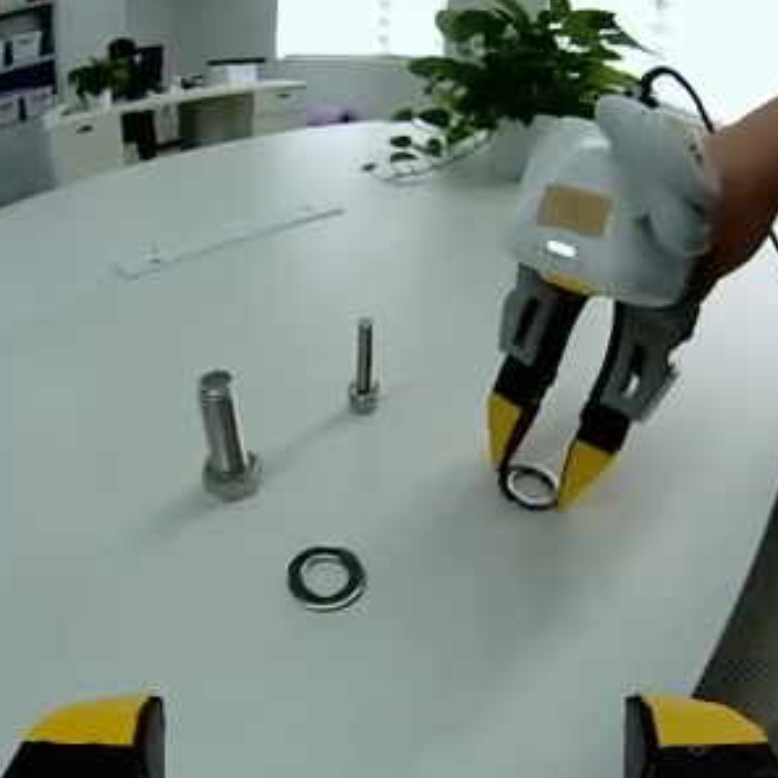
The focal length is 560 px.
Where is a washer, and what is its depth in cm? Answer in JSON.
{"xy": [310, 556], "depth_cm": 25.7}
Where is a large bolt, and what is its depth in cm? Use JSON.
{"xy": [234, 470], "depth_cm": 27.8}
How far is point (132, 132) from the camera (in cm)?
257.3
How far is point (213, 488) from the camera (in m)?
0.28
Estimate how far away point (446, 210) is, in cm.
67.8
